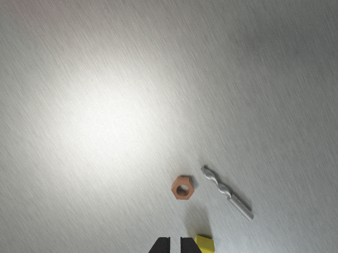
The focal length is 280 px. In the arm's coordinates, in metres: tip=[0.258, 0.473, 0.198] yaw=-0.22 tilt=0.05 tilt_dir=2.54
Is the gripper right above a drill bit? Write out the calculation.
Drill bit: pixel (230, 195)
Where the gripper would land: (182, 129)
Gap right in the picture ≈ 0.061 m
Gap up in the picture ≈ -0.085 m
Picture right, in the arm's axes = (cos(yaw), sin(yaw)) = (cos(-0.22), sin(-0.22)) = (0.976, -0.218)
Picture up, in the arm's axes = (-sin(yaw), cos(yaw)) = (0.218, 0.976)
Move = gap right · picture right + gap up · picture up = 0.061 · (0.976, -0.218) + (-0.085) · (0.218, 0.976) = (0.041, -0.096) m
Target = tip + move = (0.258, 0.473) + (0.041, -0.096) = (0.299, 0.377) m
Length of the move = √(0.041² + (-0.096)²) = 0.104 m
Lined up (within 0.02 m)? 0.104 ≥ 0.02, so no
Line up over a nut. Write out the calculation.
Nut: pixel (181, 193)
Where the gripper would land: (182, 129)
Gap right in the picture ≈ 0.000 m
Gap up in the picture ≈ -0.085 m
Picture right, in the arm's axes = (cos(yaw), sin(yaw)) = (cos(-0.22), sin(-0.22)) = (0.976, -0.218)
Picture up, in the arm's axes = (-sin(yaw), cos(yaw)) = (0.218, 0.976)
Move = gap right · picture right + gap up · picture up = 0.000 · (0.976, -0.218) + (-0.085) · (0.218, 0.976) = (-0.019, -0.083) m
Target = tip + move = (0.258, 0.473) + (-0.019, -0.083) = (0.239, 0.390) m
Length of the move = √((-0.019)² + (-0.083)²) = 0.085 m
Lined up before moving (within 0.02 m)? 0.085 ≥ 0.02, so no
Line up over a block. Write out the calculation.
Block: pixel (205, 244)
Where the gripper would land: (182, 129)
Gap right in the picture ≈ 0.031 m
Gap up in the picture ≈ -0.154 m
Picture right, in the arm's axes = (cos(yaw), sin(yaw)) = (cos(-0.22), sin(-0.22)) = (0.976, -0.218)
Picture up, in the arm's axes = (-sin(yaw), cos(yaw)) = (0.218, 0.976)
Move = gap right · picture right + gap up · picture up = 0.031 · (0.976, -0.218) + (-0.154) · (0.218, 0.976) = (-0.003, -0.157) m
Target = tip + move = (0.258, 0.473) + (-0.003, -0.157) = (0.255, 0.316) m
Length of the move = √((-0.003)² + (-0.157)²) = 0.157 m
Lined up before moving (within 0.02 m)? 0.157 ≥ 0.02, so no
